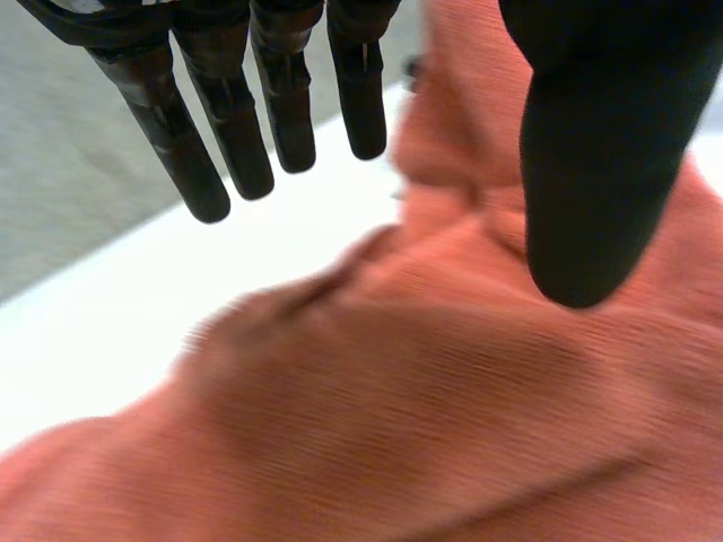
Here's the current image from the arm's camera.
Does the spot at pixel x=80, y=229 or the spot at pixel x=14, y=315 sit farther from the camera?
The spot at pixel x=80, y=229.
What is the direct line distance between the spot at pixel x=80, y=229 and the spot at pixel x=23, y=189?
0.084 m.
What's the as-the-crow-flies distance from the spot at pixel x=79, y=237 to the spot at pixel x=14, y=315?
0.156 m.
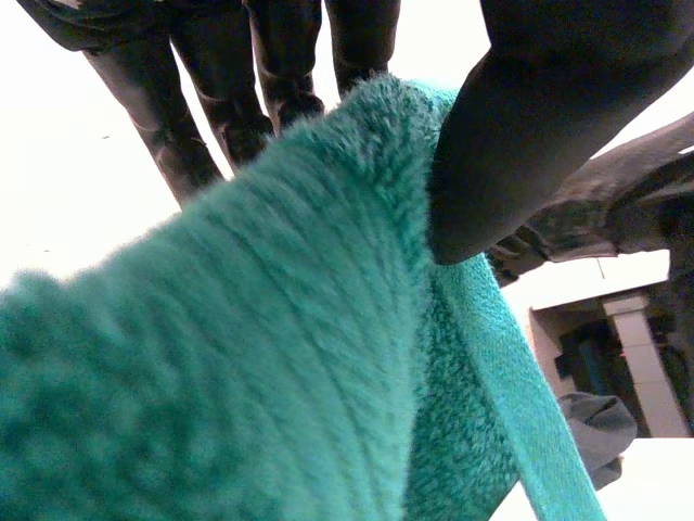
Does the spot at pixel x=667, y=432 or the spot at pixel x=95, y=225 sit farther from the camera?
The spot at pixel x=667, y=432.
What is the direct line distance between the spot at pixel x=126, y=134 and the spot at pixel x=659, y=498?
0.772 m.
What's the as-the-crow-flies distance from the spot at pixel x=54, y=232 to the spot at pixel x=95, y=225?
0.051 m.
